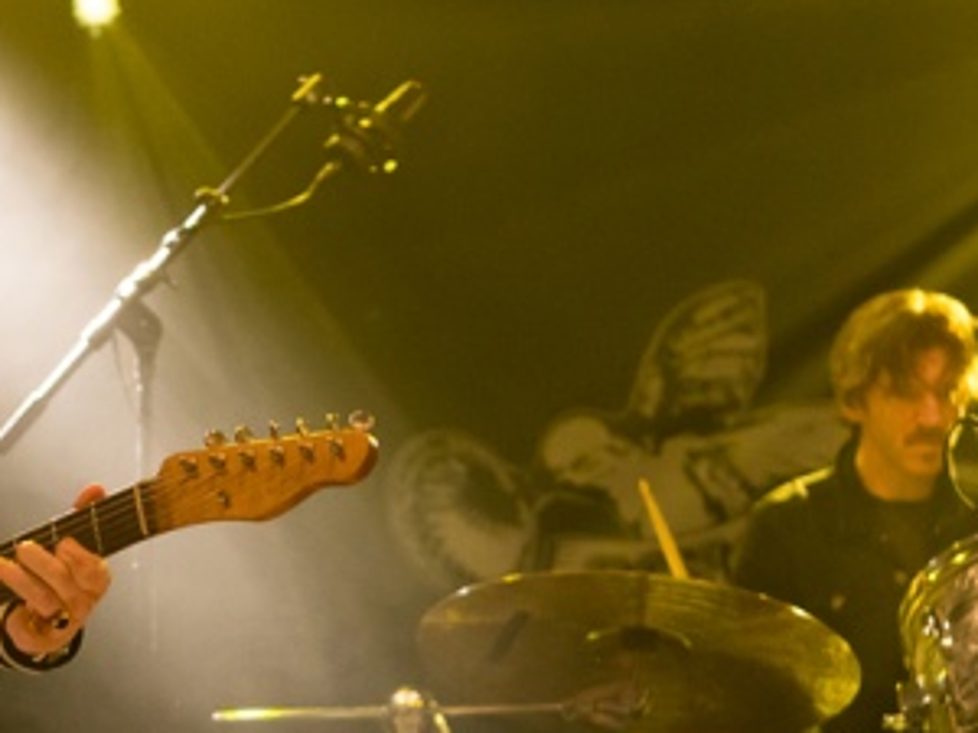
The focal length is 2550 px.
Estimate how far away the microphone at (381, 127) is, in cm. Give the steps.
Opposite edges: (327, 102), (424, 102)
Real span parallel to the image plane ≈ 21.6 cm
Span in pixels = 424 − 327 = 97 px
Distance = focal length × real span ÷ span in pixels = 2550 × 21.6 ÷ 97 = 567.8 cm
